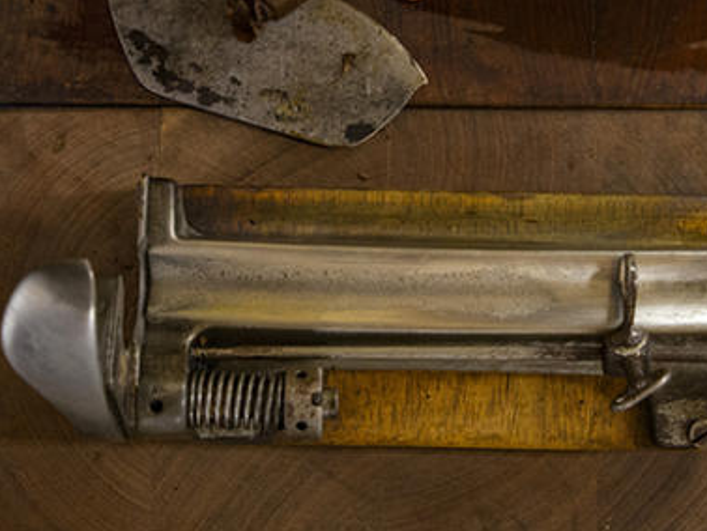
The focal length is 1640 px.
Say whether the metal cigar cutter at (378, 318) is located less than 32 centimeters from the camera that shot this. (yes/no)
no

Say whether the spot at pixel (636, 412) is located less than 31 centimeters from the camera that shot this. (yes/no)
no

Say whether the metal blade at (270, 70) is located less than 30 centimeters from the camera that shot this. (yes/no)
no

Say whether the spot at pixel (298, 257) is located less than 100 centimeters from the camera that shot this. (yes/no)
yes

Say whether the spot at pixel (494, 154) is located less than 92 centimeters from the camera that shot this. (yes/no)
yes

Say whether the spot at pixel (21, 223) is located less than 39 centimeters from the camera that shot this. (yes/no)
no

